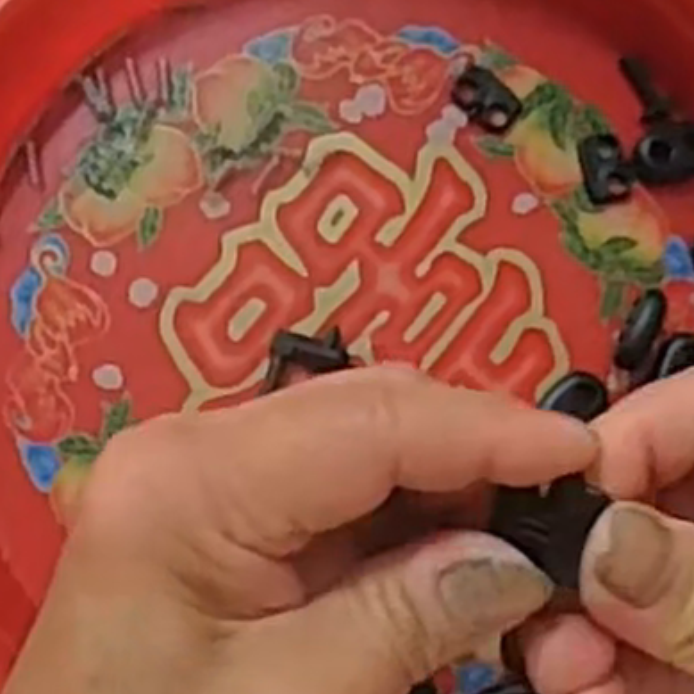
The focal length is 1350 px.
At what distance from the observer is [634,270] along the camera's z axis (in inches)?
13.67

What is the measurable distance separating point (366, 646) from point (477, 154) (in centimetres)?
16.5

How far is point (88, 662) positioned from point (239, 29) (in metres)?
0.192

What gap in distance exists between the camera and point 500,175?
1.143 feet

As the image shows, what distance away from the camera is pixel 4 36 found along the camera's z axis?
321mm

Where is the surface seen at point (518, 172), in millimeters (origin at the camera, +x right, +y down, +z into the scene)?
(44, -45, 349)

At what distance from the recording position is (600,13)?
0.351 meters

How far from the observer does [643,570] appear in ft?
0.723

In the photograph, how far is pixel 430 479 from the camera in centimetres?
21.9

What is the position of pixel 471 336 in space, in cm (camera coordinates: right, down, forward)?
(3.2, -0.3, 34.1)

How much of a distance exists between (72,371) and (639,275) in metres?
0.146

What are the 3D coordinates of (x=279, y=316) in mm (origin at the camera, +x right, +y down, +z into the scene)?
(-17, -8, 339)

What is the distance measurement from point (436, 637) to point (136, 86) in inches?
7.05

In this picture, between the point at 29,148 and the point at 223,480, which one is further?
the point at 29,148

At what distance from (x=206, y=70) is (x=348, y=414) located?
6.26 inches

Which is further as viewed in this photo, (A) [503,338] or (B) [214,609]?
(A) [503,338]

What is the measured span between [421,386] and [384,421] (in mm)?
11

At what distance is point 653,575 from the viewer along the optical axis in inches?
8.75

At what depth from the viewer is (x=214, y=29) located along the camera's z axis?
350 millimetres

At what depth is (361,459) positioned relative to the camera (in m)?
0.214

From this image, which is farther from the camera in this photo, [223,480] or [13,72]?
[13,72]
